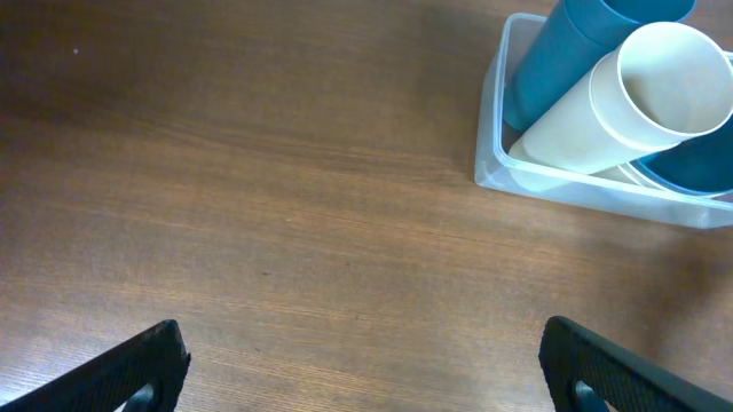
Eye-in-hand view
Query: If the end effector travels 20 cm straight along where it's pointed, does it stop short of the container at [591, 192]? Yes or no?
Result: Yes.
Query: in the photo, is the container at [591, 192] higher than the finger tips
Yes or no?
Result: Yes.
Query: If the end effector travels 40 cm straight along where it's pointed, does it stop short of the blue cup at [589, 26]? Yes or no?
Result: No.
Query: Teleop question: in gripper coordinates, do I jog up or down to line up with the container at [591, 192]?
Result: Down.
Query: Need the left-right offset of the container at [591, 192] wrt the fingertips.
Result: 9.3 in right.
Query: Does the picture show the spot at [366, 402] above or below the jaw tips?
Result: Below.
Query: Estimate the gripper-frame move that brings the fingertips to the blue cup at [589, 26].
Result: 7.1 in right, 2.8 in up and 10.4 in forward.
